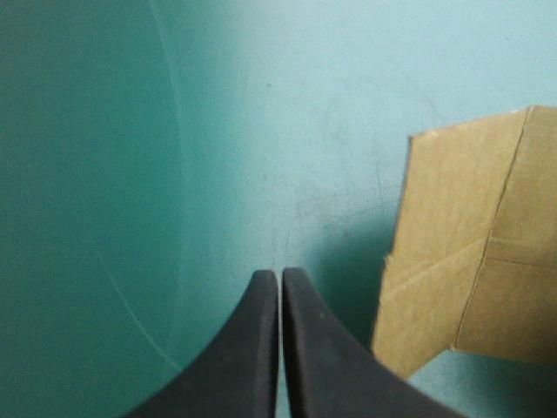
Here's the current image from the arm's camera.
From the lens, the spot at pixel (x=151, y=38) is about 36 cm away.
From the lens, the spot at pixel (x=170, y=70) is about 35 cm away.
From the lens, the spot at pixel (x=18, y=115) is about 33 cm away.
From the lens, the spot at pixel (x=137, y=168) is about 32 cm away.
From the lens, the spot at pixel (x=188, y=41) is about 36 cm away.
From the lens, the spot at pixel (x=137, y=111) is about 34 cm away.
